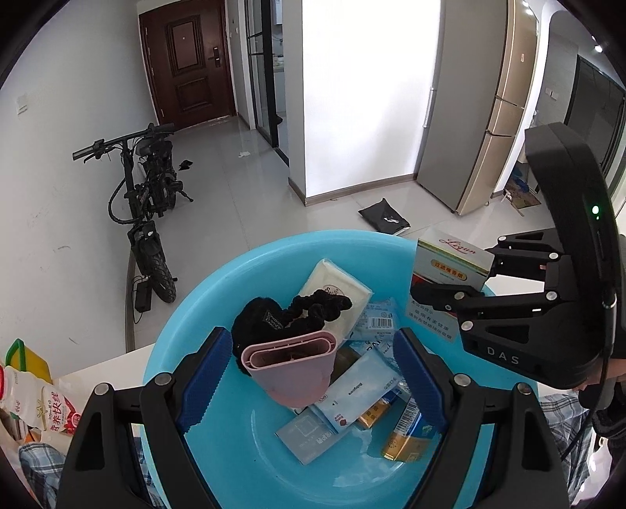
Q: How far away does the spot at (414, 305) sit from the point where this was shot in mm? Digits only.
A: 192
Q: How far away does the spot at (435, 157) sit from the point where this was shot in mm? Digits only.
A: 1464
Q: How far away does the basin at pixel (188, 313) sit from the point where this was shot in mm? Digits only.
A: 170
Q: How far away does the spot at (265, 114) sit from the point where this was shot in mm? Digits only.
A: 2055
Q: How far away does the spot at (344, 262) sit from the point where this was shot in mm? Digits only.
A: 229
Q: How far away does the spot at (289, 462) sit from the point where this was shot in mm? Digits only.
A: 177
Q: the depth at the spot at (437, 288) in mm? Digits only.
A: 149
Q: How far is the spot at (189, 161) from where the picture was taken in mm? Digits only.
A: 2110
